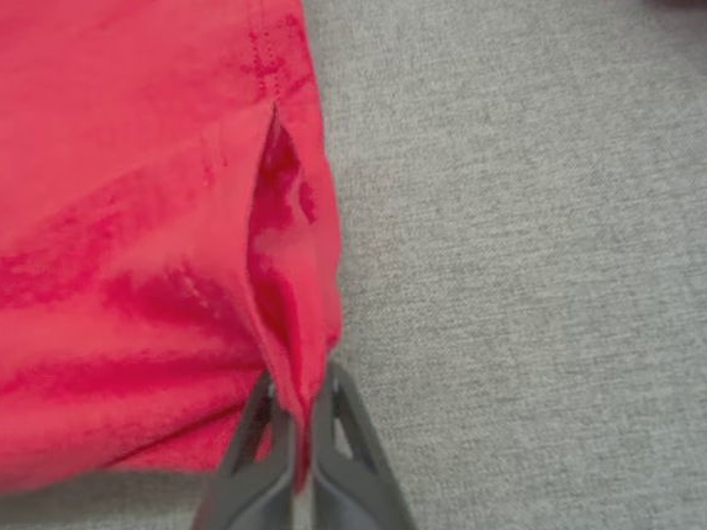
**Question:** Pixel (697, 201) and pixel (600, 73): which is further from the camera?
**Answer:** Pixel (600, 73)

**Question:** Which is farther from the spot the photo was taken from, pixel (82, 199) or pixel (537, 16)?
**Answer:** Pixel (537, 16)

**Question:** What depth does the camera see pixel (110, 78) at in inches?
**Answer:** 8.0 inches

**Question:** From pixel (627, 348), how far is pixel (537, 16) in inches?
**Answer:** 4.6 inches

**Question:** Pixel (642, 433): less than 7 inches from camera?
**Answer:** Yep

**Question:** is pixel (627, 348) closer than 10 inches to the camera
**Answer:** Yep

